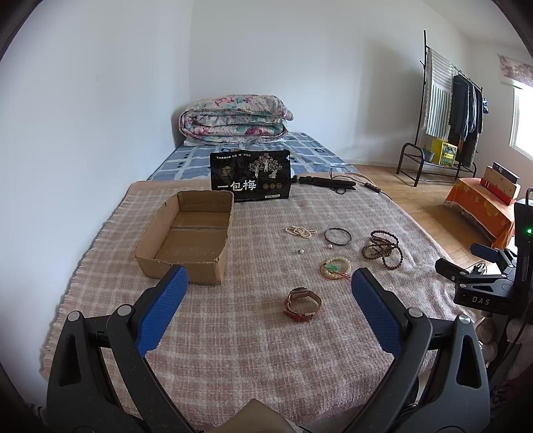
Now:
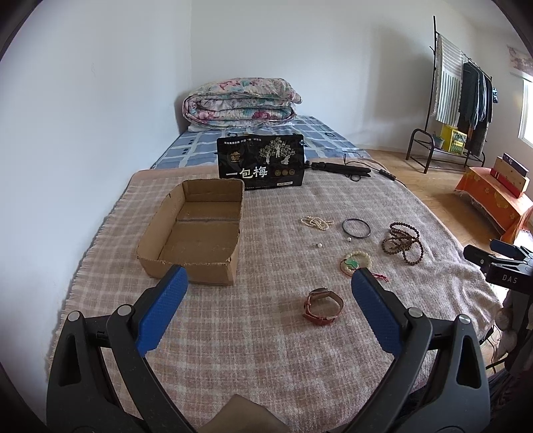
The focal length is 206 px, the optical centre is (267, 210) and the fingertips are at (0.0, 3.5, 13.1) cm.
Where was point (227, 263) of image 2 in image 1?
[215, 262]
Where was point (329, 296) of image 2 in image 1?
[308, 296]
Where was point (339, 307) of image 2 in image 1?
[317, 306]
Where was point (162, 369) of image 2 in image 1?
[153, 358]
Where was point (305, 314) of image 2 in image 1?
[285, 311]
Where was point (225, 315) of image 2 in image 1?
[213, 311]
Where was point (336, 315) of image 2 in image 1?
[314, 313]
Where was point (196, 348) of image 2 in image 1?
[185, 340]
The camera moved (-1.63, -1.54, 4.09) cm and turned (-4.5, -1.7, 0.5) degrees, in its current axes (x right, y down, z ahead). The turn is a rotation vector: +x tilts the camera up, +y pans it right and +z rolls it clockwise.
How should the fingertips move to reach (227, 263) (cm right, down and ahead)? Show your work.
Match in image 1: (215, 262)
Lens distortion: too large to triangulate
Depth by eye ≈ 28.3 cm
Right of the camera ≈ -5.8 cm
Down from the camera ≈ 7.6 cm
Offset = (right, down, depth) - fingertips = (-5.8, 7.6, 28.3) - (0.0, 3.5, 13.1) = (-5.8, 4.1, 15.2) cm
Between the fingers? no
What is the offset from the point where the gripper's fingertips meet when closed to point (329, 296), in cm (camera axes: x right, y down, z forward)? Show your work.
Match in image 1: (308, 296)
Lens distortion: too large to triangulate
Depth by eye ≈ 30.0 cm
Right of the camera ≈ 10.0 cm
Down from the camera ≈ 13.9 cm
Offset = (right, down, depth) - fingertips = (10.0, 13.9, 30.0) - (0.0, 3.5, 13.1) = (10.0, 10.4, 16.9) cm
Between the fingers? no
